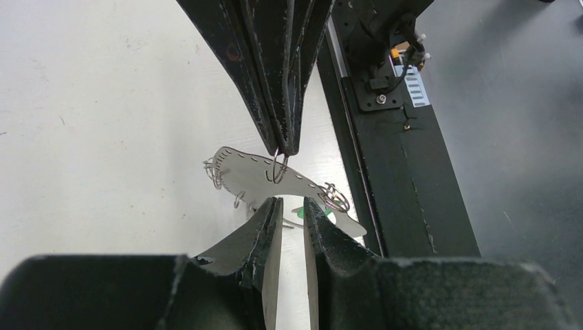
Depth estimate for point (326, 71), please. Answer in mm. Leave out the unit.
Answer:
452
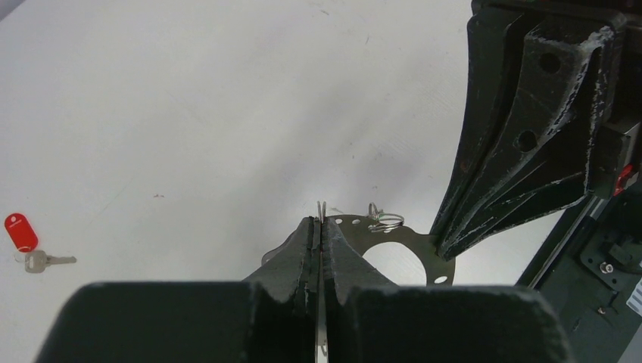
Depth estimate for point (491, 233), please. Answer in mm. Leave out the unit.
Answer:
178
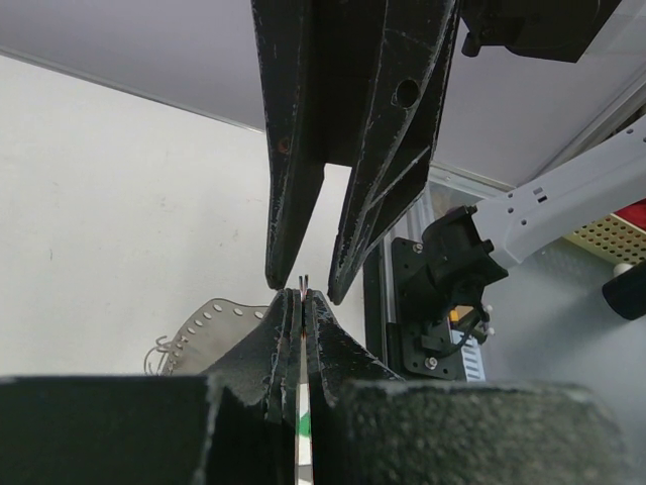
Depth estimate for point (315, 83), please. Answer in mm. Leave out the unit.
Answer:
168
